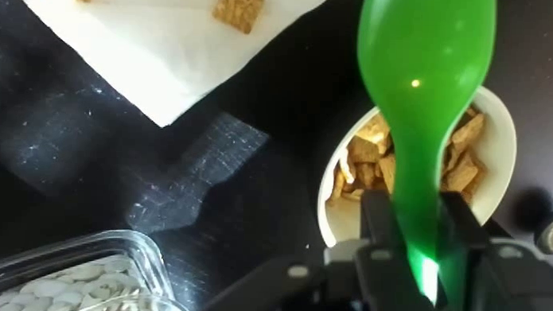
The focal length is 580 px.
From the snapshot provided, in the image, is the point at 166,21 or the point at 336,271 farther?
the point at 166,21

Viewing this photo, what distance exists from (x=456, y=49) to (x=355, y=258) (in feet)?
0.18

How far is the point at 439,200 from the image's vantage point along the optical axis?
0.16 m

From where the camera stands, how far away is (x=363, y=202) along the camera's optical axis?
0.17m

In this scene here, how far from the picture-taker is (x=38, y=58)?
26.9cm

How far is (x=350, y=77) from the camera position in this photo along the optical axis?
12.90 inches

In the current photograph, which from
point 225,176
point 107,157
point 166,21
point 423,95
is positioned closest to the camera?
point 423,95

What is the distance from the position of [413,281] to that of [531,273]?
0.03 metres

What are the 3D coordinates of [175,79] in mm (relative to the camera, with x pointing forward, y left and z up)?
(292, 49, 38)

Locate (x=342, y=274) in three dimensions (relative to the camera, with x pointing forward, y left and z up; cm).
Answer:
(12.7, -1.5, -2.6)

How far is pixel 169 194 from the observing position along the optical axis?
0.32 meters

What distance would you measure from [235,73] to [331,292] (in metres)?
0.20

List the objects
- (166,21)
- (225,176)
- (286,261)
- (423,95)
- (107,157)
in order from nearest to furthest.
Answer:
(286,261) < (423,95) < (166,21) < (107,157) < (225,176)

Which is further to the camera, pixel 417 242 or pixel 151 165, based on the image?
pixel 151 165

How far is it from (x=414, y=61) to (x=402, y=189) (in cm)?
3.6

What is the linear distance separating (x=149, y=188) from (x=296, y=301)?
22.1 cm

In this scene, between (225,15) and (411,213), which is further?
(225,15)

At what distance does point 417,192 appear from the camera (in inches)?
6.09

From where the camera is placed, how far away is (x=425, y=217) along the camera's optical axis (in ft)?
0.51

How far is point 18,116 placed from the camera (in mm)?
279

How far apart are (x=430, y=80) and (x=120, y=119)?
192 millimetres

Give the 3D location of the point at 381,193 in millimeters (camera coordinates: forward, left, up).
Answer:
(161, -29, -11)

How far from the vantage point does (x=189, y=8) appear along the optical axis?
0.28m
